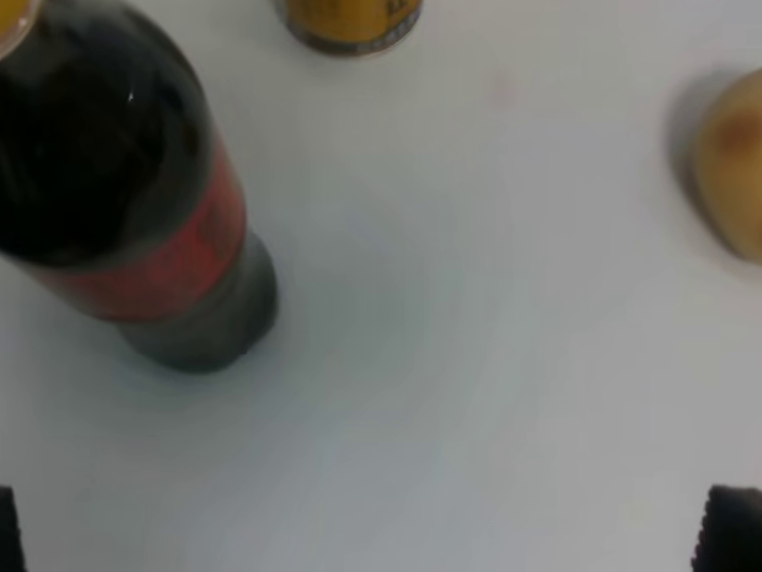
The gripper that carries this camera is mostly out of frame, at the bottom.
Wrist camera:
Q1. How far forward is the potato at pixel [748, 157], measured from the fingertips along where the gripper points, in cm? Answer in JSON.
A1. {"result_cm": 22.1}

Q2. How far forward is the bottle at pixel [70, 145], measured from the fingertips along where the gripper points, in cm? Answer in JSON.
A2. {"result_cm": 6.6}

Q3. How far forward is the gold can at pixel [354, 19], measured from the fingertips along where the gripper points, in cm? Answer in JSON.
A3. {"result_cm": 26.1}

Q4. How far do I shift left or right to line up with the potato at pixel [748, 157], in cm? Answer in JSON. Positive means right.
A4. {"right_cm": 14.5}

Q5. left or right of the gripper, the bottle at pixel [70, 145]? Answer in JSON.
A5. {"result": "left"}

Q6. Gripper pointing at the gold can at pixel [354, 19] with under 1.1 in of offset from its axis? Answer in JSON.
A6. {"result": false}

